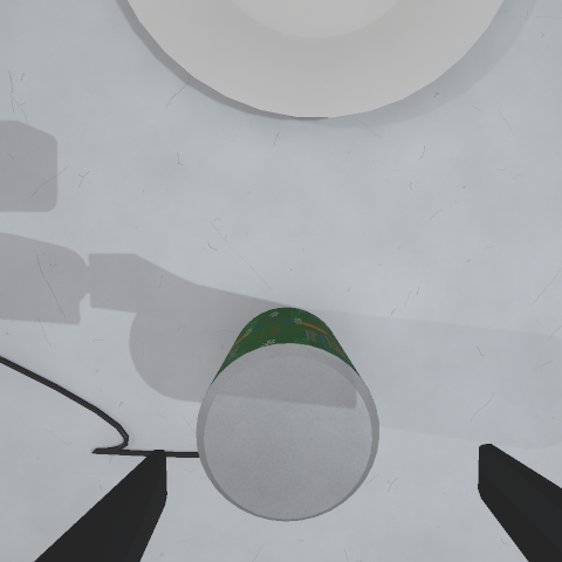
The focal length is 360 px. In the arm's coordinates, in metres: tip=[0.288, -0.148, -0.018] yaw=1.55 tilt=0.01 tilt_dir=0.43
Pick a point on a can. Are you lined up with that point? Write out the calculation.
Can: at (287, 420)
Spot straight below the gripper: (311, 404)
Offset right in the image: about -0.009 m
Offset up in the image: about -0.006 m
Image right, in the arm's axes = (cos(yaw), sin(yaw)) = (cos(1.55), sin(1.55)) = (0.021, 1.000)
Image up, in the arm's axes = (-sin(yaw), cos(yaw)) = (-1.000, 0.021)
Move = offset right * image right + offset up * image up = -0.009 * (0.021, 1.000) + (-0.006) * (-1.000, 0.021) = (0.006, -0.009) m
New position = tip + move = (0.288, -0.148) + (0.006, -0.009) = (0.294, -0.157) m
Distance to move = sqrt(0.006^2 + (-0.009)^2) = 0.011 m
Lined up (within 0.02 m)? 0.011 < 0.02, so yes
